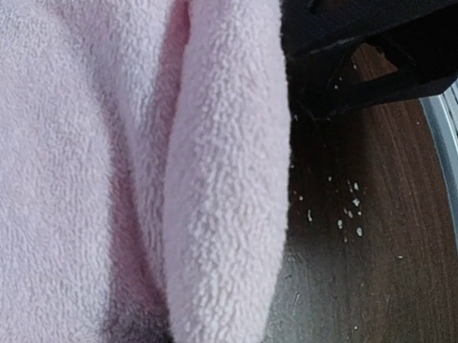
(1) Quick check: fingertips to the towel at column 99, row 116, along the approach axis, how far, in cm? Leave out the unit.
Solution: 2.3
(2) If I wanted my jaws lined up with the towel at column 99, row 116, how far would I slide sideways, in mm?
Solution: 35 to the left
